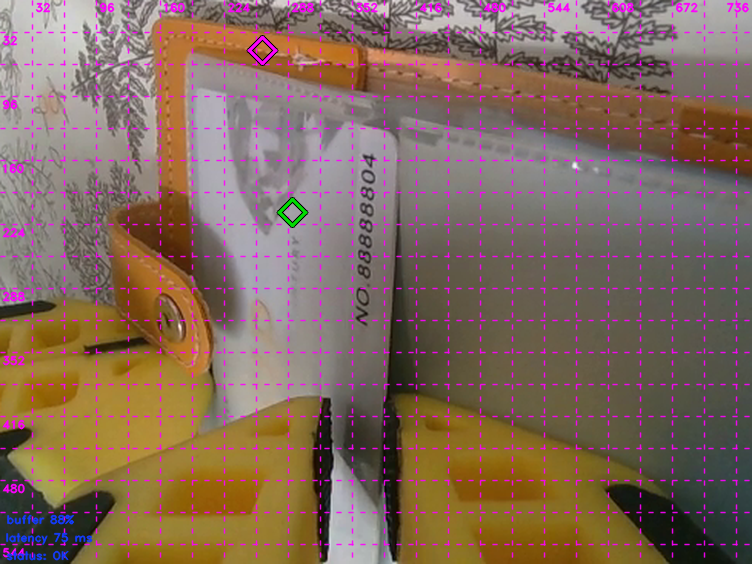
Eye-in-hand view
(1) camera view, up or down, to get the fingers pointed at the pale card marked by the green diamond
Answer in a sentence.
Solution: Shift up, then it points at the pale card marked by the green diamond.
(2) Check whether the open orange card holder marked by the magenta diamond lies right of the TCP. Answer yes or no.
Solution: No
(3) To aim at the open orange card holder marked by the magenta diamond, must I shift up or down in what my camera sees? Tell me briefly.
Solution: Up.
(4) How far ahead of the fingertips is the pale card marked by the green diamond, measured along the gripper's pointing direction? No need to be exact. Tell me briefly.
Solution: About 16 millimetres.
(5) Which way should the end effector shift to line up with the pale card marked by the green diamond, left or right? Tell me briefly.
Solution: Left, judging by the image.
